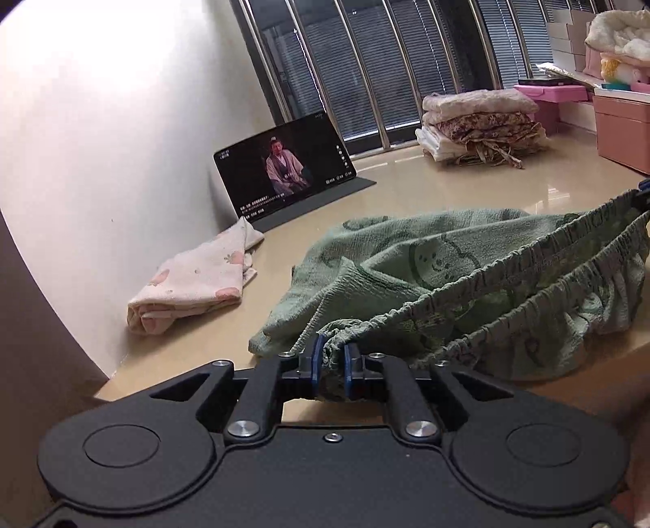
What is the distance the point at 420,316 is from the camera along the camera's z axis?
0.464 feet

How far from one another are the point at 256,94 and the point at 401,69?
469mm

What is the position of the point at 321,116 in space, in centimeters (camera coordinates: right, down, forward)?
(-2.7, -36.3, 66.1)

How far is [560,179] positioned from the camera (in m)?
0.38

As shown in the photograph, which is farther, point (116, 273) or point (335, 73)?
point (335, 73)

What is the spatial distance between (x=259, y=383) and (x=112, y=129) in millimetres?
515

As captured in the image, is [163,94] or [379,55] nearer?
[163,94]

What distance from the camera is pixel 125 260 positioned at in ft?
1.26

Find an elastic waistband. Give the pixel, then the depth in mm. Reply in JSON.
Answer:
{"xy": [467, 293], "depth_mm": 145}

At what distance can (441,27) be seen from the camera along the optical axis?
616mm

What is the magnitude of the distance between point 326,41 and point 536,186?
2.462 ft

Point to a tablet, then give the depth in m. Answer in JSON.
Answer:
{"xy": [284, 167], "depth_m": 0.654}

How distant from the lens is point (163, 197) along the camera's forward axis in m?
0.48

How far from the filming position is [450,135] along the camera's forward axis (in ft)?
1.74

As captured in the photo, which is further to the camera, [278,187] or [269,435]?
[278,187]

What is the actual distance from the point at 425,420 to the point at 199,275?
0.39 metres

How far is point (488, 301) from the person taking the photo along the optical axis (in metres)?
0.15

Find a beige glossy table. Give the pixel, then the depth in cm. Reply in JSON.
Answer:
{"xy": [427, 187], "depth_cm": 50.9}

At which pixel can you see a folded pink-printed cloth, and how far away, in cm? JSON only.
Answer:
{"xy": [195, 280], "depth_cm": 38.4}

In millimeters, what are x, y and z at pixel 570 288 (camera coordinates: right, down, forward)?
(141, 11, 141)

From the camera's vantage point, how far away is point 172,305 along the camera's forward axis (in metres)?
0.36
